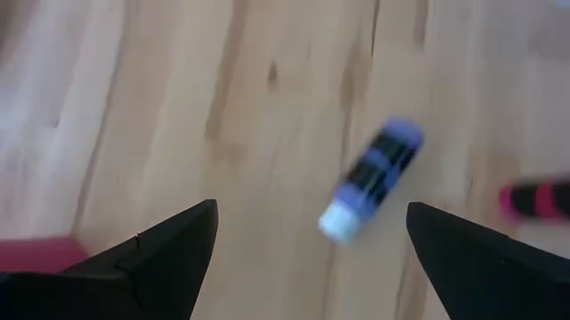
Q1. Please state the horizontal and vertical adjustment that aligns the gripper's axis with the white cap seen at (339, 222).
A1. Right by 1.0 inches, down by 2.1 inches

Q2. Tell me how much farther the gripper must advance to line up with the white cap seen at (339, 222).
A2. 3.1 inches

